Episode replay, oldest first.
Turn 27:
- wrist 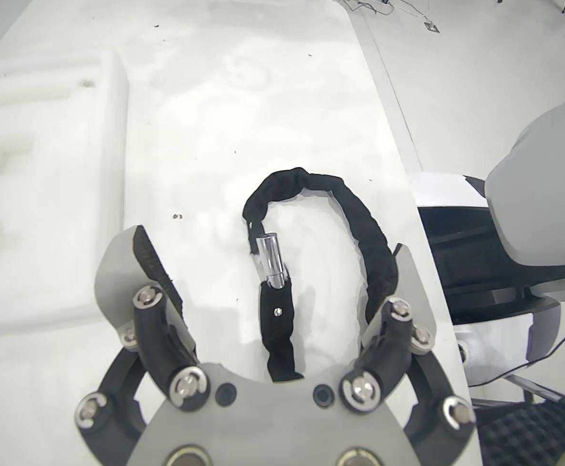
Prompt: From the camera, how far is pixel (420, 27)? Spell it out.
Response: one hundred eighty centimetres

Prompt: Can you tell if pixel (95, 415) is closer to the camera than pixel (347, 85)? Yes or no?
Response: yes

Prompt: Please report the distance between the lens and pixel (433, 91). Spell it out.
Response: one hundred fifty centimetres

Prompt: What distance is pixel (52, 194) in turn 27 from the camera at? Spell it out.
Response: nineteen centimetres

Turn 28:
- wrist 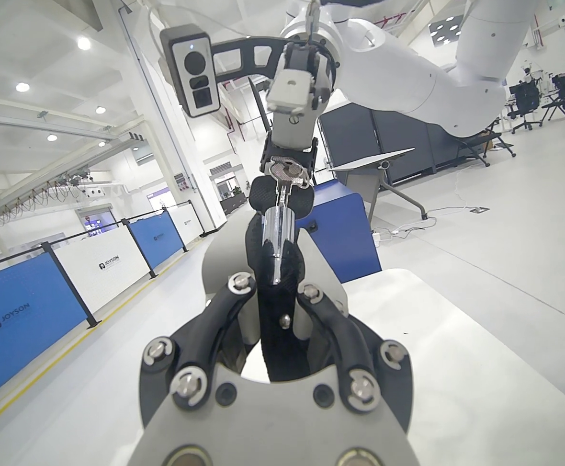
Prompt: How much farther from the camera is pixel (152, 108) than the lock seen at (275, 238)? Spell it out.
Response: four hundred forty-eight centimetres

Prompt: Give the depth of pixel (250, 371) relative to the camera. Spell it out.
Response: forty-three centimetres

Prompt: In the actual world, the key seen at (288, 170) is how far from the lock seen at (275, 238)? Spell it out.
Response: six centimetres

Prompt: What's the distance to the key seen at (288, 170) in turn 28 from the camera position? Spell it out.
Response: sixteen centimetres

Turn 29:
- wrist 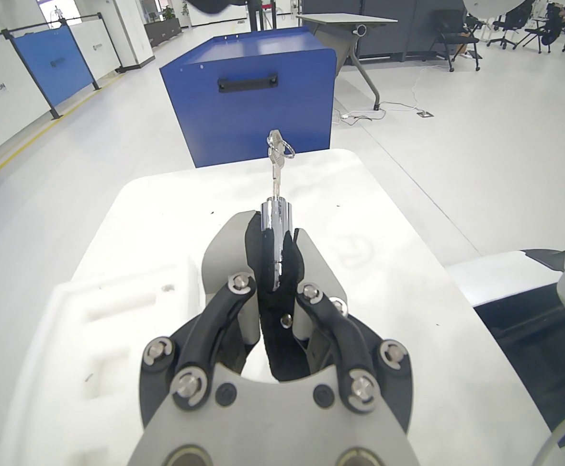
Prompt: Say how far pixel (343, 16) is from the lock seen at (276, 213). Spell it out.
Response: two hundred ninety-four centimetres

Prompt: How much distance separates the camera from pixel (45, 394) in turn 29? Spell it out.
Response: twenty-two centimetres

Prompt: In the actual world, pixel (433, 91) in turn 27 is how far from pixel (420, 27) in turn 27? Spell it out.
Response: eighty-three centimetres

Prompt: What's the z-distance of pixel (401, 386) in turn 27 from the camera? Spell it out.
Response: twenty centimetres

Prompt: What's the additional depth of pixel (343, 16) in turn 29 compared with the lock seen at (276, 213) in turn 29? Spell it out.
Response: one hundred ninety-nine centimetres

